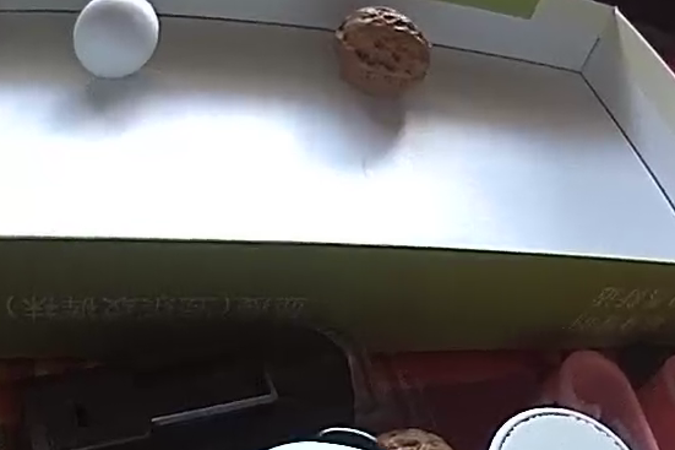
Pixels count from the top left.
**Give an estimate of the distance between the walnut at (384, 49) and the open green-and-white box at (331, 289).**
11 centimeters.

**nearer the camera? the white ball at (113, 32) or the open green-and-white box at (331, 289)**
The open green-and-white box.

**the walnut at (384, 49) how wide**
3 centimeters.

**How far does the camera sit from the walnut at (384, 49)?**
22 centimeters.

